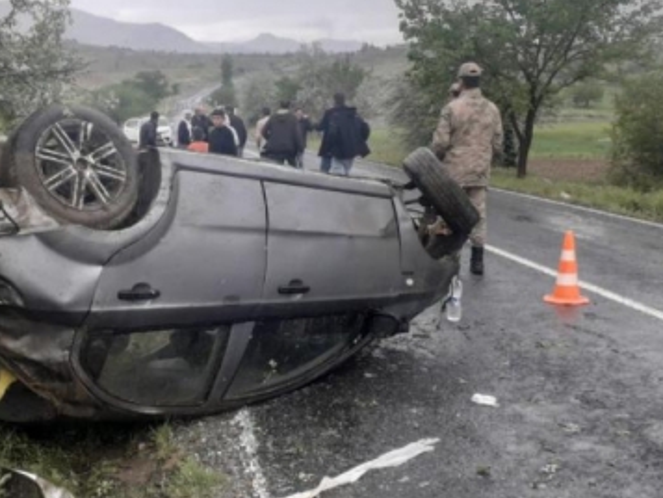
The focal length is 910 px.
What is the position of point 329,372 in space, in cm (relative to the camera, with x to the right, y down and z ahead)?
(-1, 73, 537)

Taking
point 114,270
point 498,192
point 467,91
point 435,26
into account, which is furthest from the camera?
point 435,26

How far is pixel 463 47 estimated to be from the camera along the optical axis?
21.7m

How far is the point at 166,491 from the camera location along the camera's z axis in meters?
3.93

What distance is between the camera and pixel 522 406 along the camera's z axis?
494 centimetres

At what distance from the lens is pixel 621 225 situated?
496 inches

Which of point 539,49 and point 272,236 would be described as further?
point 539,49

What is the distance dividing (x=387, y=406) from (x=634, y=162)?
717 inches

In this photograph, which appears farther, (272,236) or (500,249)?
(500,249)

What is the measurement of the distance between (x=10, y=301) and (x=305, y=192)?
5.85ft

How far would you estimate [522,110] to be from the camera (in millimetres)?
21606

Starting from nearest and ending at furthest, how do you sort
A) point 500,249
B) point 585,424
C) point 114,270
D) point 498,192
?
point 114,270, point 585,424, point 500,249, point 498,192

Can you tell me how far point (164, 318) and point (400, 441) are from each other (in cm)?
130

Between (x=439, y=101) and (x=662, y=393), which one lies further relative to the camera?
(x=439, y=101)

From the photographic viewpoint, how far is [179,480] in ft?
13.0

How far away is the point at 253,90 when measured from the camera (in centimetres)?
7865

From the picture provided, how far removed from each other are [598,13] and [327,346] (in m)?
17.9

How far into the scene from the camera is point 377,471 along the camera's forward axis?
4107 mm

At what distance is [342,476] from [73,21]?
625 centimetres

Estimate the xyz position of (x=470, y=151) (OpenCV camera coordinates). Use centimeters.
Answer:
(127, -89, 850)

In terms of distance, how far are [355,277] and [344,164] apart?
30.1 ft

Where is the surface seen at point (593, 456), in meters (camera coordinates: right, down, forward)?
(1.20, 0.96, 4.30)

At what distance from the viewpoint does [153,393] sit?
4259 mm
